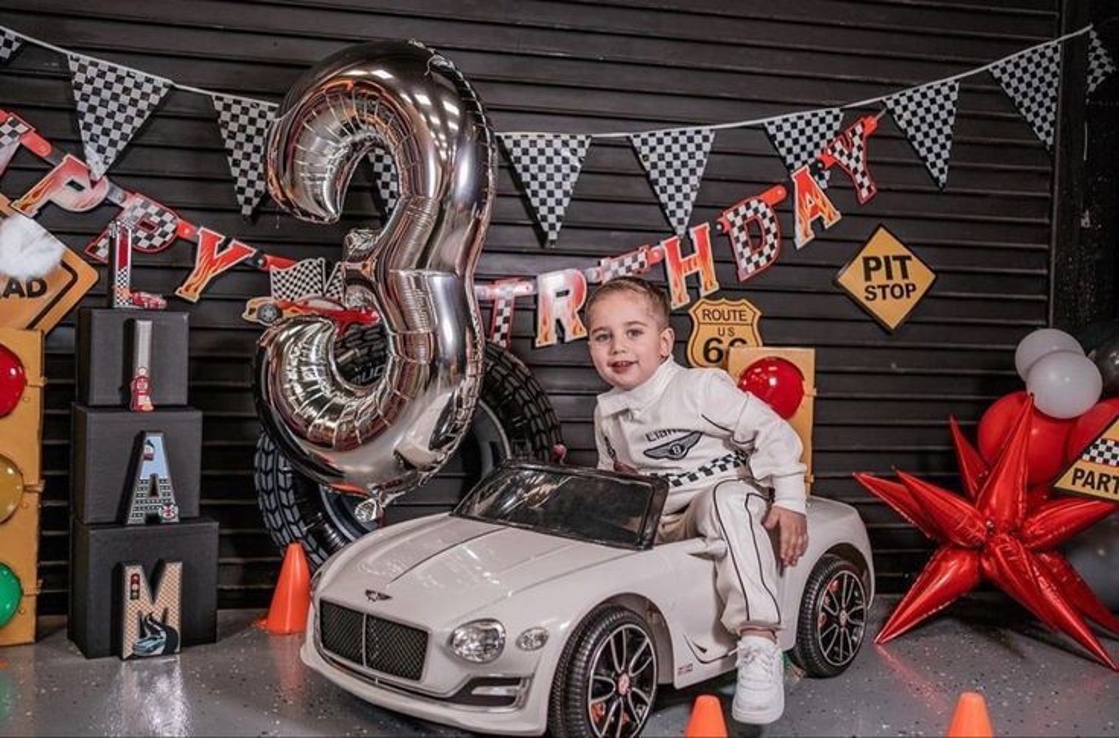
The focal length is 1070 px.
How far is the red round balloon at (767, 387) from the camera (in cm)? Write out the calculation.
Endpoints: (747, 366), (800, 404)
True span ≈ 26.1 cm
Span in the image = √((800 - 747)² + (404 - 366)²) = 65 px
Depth = focal length · true span / span in the image = 1070 · 26.1 / 65 = 429.6 cm
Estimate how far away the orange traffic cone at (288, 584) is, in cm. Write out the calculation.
Endpoints: (300, 544), (269, 633)
True span ≈ 34.5 cm
Span in the image = √((300 - 269)² + (633 - 544)²) = 94 px
Depth = focal length · true span / span in the image = 1070 · 34.5 / 94 = 392.7 cm
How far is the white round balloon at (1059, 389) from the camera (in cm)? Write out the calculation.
Endpoints: (1025, 385), (1103, 385)
True span ≈ 29.7 cm
Span in the image = 1103 - 1025 = 78 px
Depth = focal length · true span / span in the image = 1070 · 29.7 / 78 = 407.4 cm
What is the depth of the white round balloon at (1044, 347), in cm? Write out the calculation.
Endpoints: (1015, 370), (1077, 341)
True span ≈ 28.1 cm
Span in the image = √((1077 - 1015)² + (370 - 341)²) = 68 px
Depth = focal length · true span / span in the image = 1070 · 28.1 / 68 = 442.2 cm
